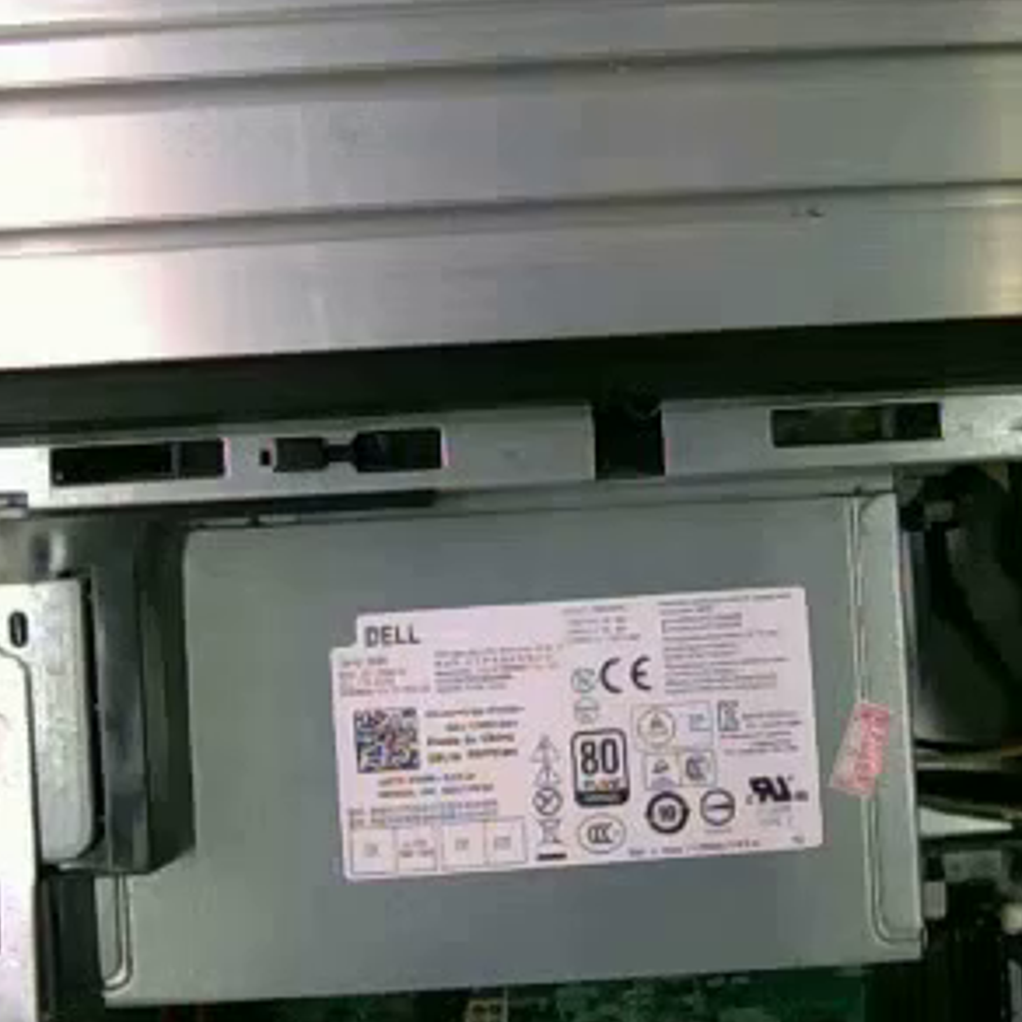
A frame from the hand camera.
Which thing is bigger actually, the white label at pixel (x=635, y=726) or the big grey box at pixel (x=253, y=915)?
(1) the white label
(2) the big grey box
2
How long would a straight line from the grey power supply box at pixel (x=509, y=740) to the big grey box at pixel (x=253, y=915) be?
(1) 5.1 centimeters
(2) 7.8 centimeters
1
how wide the white label at pixel (x=635, y=726) is?
(1) 4.3 centimeters
(2) 8.1 centimeters
(3) 2.3 centimeters
1
would the grey power supply box at pixel (x=509, y=740) be more than 5 centimeters across
(1) No
(2) Yes
2
How wide is the big grey box at pixel (x=253, y=915), for grasping purposes?
(1) 13.8 centimeters
(2) 7.9 centimeters
2
Can you estimate how long the grey power supply box at pixel (x=509, y=740) is?
(1) 99.7 centimeters
(2) 48.9 centimeters
(3) 11.8 centimeters
(4) 24.0 centimeters
3
